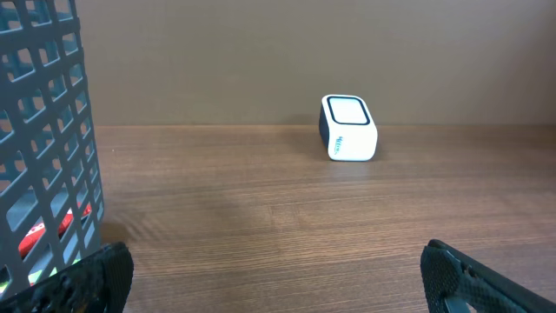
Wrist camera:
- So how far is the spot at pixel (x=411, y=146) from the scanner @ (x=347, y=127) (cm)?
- That's roughly 18.6cm.
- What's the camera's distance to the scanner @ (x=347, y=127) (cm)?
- It's roughly 49.9cm from the lens.
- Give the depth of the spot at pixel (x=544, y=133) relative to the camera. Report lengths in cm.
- About 72.2cm.
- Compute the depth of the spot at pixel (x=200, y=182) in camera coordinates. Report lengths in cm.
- Maybe 43.3cm.
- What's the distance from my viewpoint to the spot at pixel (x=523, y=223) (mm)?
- I'd estimate 399mm.
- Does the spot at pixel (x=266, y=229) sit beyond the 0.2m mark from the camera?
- yes
